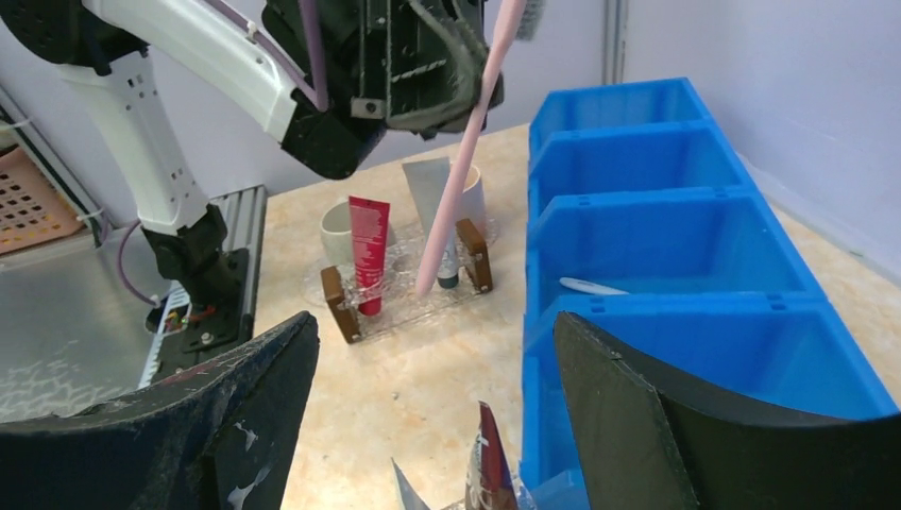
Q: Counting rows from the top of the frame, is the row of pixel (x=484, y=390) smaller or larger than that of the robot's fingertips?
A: larger
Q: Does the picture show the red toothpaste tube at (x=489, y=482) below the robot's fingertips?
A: yes
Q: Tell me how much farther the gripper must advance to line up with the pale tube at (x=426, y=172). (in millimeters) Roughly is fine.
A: 294 mm
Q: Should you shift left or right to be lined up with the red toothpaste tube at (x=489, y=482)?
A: right
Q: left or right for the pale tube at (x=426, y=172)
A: left
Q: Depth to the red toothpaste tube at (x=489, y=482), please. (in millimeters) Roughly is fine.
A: 229 mm
